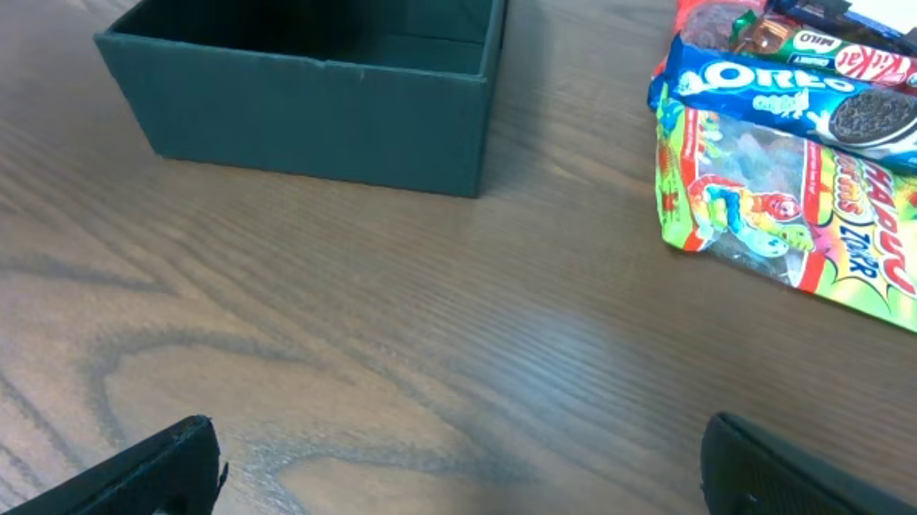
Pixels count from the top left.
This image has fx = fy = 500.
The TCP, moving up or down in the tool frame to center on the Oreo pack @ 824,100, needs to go 0.04 m up.
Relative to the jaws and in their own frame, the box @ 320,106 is 0.07 m left, 0.04 m up and 0.20 m forward.
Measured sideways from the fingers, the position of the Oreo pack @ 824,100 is 0.23 m right.
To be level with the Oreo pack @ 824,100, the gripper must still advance 0.25 m.
